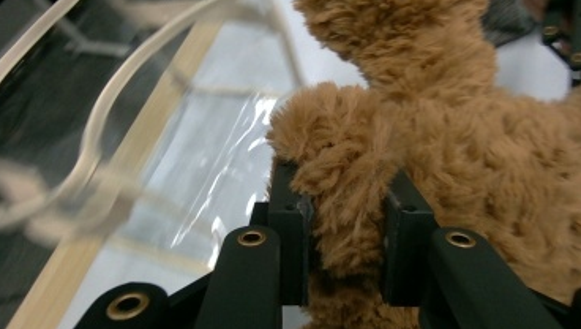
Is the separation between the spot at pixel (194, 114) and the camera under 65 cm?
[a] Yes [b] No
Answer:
[a]
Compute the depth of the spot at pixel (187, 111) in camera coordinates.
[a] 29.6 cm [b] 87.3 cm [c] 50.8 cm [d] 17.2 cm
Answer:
[c]
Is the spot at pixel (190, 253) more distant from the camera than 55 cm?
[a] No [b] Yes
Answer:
[a]
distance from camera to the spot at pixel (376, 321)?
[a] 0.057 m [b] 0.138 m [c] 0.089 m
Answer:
[c]
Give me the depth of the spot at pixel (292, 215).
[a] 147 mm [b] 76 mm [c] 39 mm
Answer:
[b]
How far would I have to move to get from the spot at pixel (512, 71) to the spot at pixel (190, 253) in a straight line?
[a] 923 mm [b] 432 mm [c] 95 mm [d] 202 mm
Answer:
[b]
